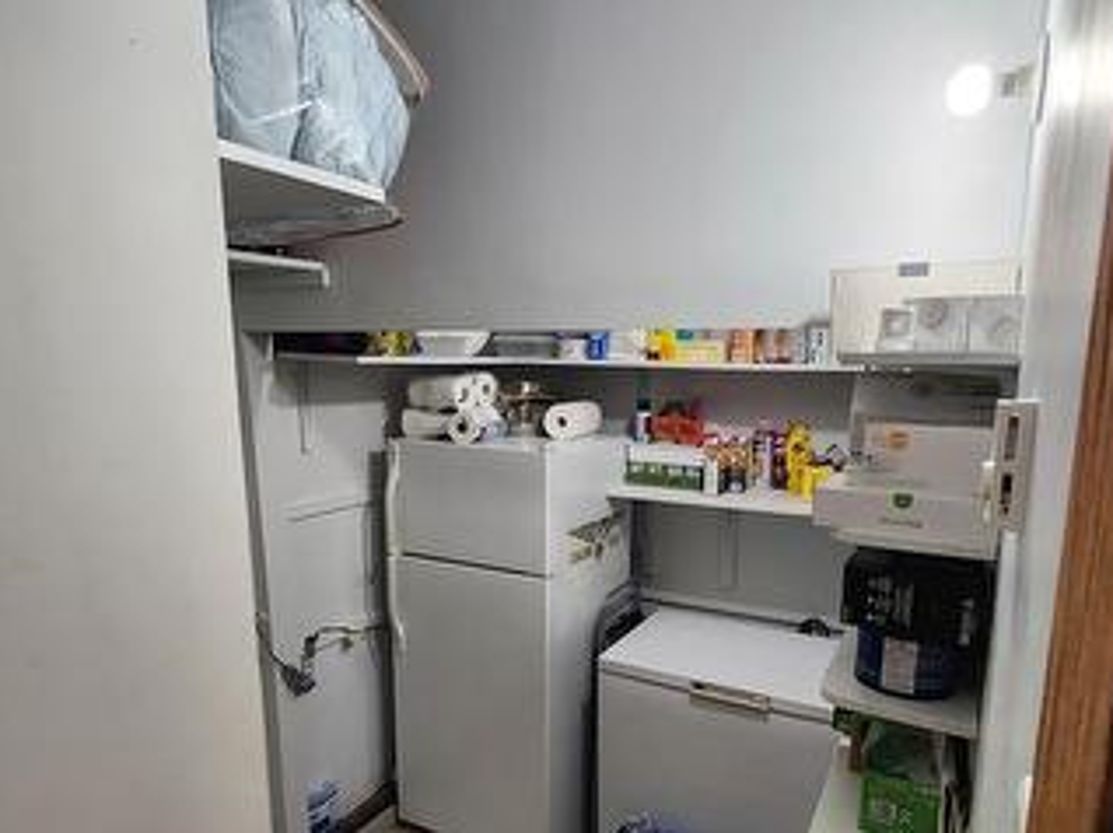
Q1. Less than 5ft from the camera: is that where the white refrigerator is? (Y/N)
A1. N

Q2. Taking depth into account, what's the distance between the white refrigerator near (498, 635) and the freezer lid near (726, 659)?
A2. 2.8ft

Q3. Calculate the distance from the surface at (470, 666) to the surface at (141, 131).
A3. 7.6ft

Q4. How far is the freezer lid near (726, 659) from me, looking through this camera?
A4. 9.9ft

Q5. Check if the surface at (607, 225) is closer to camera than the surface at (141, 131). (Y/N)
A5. N

